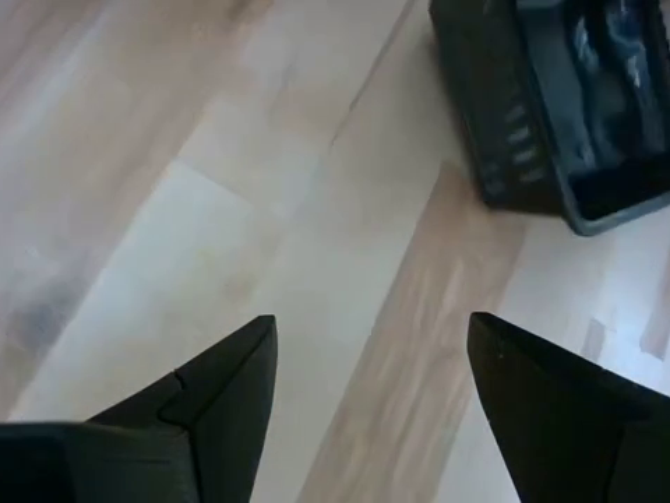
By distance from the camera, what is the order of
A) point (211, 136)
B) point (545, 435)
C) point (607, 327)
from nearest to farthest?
point (545, 435), point (211, 136), point (607, 327)

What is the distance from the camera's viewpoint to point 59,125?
140 millimetres

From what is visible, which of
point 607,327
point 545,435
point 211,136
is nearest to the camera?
point 545,435

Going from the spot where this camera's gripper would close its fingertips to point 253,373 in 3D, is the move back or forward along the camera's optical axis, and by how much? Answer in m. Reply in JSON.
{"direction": "back", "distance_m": 0.026}

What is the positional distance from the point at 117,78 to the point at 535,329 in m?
0.181

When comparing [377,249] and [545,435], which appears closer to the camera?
[545,435]

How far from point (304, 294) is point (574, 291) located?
11.9 centimetres

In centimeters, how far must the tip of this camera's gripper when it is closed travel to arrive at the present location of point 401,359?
5.9

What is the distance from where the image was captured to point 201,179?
15.2 cm

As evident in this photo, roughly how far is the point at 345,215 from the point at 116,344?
87mm

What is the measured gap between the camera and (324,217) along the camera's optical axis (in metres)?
0.163

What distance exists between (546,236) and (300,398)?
0.407ft

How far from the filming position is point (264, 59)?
0.166 m

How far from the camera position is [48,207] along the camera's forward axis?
13.5 centimetres

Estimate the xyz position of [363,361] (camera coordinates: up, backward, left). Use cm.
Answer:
(-3.8, -15.8, -1.0)

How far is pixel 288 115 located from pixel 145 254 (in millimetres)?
70

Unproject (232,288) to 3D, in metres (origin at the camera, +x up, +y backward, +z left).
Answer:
(-0.012, -0.149, 0.034)

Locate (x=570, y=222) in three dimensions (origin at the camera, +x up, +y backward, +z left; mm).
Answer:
(9, -141, -73)

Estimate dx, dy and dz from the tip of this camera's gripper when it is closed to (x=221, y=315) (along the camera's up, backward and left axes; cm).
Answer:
(0.0, -3.7, 4.6)

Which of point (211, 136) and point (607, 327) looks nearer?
point (211, 136)

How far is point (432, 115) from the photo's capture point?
0.186m

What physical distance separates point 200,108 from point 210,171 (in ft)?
0.075

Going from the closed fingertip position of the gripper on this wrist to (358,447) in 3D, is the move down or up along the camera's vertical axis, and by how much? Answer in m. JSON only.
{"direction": "down", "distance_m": 0.046}

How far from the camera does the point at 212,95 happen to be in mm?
158

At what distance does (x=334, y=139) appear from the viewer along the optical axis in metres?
0.170

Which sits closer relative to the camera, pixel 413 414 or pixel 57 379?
pixel 57 379

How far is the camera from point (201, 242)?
14.8 cm
